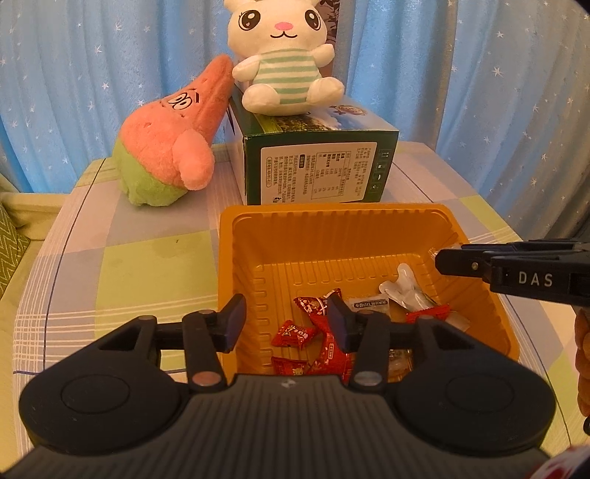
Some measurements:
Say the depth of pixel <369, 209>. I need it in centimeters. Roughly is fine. The depth is 29 centimeters.
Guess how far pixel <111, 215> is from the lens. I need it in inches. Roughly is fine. Looks like 14 inches.
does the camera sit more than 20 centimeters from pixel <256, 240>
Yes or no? yes
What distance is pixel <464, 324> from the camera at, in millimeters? The depth is 236 millimeters.
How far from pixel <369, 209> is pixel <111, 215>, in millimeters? Estimated: 355 millimeters.
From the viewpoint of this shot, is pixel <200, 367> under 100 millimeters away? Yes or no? yes
